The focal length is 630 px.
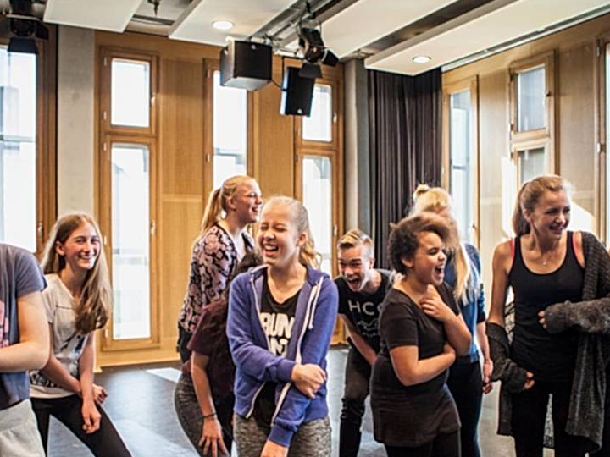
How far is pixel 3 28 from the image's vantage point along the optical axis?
189 inches

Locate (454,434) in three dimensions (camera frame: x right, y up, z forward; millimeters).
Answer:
(470, -649, 1957)

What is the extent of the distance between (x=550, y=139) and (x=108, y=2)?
13.0 ft

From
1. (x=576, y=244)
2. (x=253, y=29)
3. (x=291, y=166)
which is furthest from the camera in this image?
(x=291, y=166)

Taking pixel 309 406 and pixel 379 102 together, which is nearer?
pixel 309 406

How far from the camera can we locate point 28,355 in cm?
136

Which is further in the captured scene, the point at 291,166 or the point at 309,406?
the point at 291,166

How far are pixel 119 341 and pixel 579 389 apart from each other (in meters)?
4.93

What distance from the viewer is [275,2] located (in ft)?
15.6

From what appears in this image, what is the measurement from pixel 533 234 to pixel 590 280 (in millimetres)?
236

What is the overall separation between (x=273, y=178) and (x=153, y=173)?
1.26m

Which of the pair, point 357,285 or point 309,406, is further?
point 357,285

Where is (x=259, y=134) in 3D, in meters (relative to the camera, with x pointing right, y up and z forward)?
(-0.48, 0.99, 6.65)

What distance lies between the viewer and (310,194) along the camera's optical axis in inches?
275

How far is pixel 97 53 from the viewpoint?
19.6 ft

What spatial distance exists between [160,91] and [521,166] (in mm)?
3619

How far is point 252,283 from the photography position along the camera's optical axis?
1.83 metres

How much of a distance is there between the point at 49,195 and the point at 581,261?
4.98 m

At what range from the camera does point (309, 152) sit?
273 inches

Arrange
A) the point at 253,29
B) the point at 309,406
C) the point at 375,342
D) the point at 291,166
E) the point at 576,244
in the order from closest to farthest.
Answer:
the point at 309,406 → the point at 576,244 → the point at 375,342 → the point at 253,29 → the point at 291,166

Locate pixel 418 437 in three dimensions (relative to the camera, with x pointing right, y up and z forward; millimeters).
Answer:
(338, -624, 1859)

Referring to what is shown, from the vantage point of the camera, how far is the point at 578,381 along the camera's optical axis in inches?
74.8

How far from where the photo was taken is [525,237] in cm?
213
